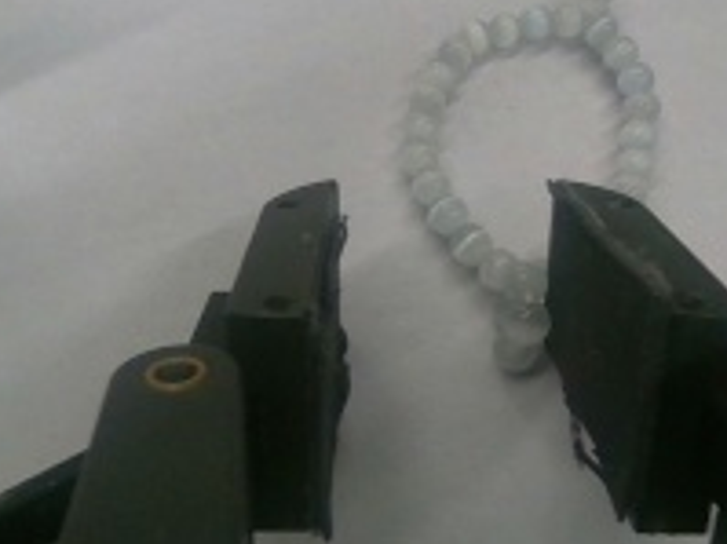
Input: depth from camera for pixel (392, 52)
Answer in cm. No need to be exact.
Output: That's 14cm.
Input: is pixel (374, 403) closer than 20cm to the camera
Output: yes
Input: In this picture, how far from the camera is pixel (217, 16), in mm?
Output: 138mm from the camera.
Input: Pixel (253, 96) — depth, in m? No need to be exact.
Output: It's roughly 0.13m from the lens.
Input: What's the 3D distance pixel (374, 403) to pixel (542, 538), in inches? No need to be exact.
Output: It comes to 1in.
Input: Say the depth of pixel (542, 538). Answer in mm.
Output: It's about 99mm away.
